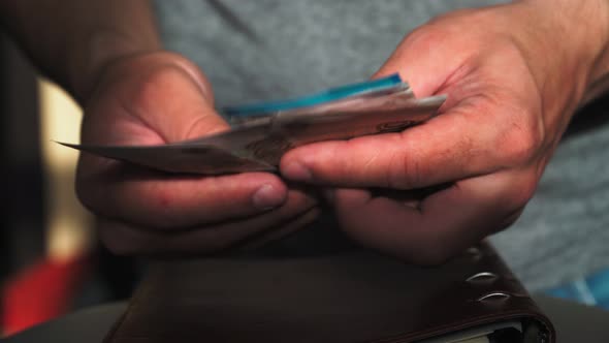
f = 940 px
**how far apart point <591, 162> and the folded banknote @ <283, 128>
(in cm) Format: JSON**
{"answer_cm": 23}

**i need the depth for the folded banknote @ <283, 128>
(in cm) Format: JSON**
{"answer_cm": 36}

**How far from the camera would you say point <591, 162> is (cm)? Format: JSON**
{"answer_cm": 52}

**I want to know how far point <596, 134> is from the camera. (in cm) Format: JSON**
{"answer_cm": 52}

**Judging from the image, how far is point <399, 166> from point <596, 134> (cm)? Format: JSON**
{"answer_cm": 19}

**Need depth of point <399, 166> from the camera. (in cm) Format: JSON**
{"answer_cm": 38}

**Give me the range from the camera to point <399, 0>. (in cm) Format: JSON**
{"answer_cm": 52}

